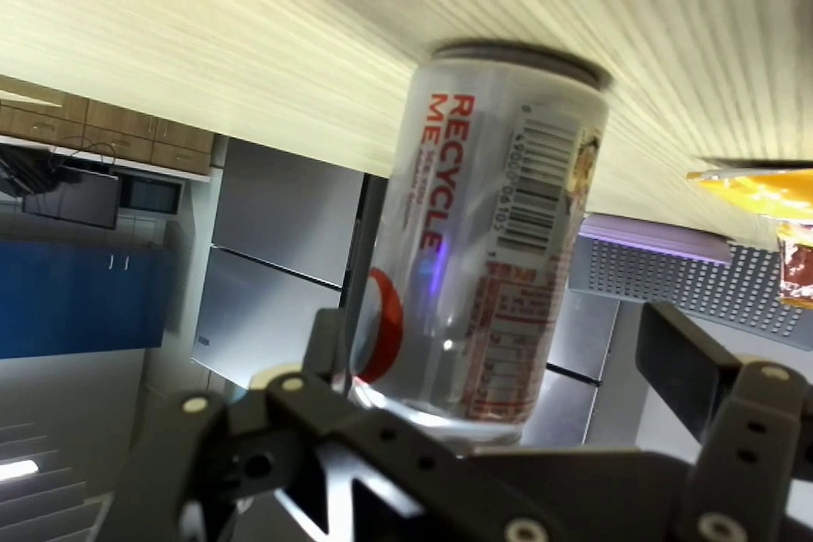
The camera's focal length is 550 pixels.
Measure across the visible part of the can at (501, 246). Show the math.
Actual size ≈ 4.9 cm
Edge pixels: (381, 219), (568, 261)
Size in pixels = sqrt((568 - 381)^2 + (261 - 219)^2) = 192 px
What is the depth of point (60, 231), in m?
4.523
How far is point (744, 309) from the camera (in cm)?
100.0
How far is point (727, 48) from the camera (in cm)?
11.2
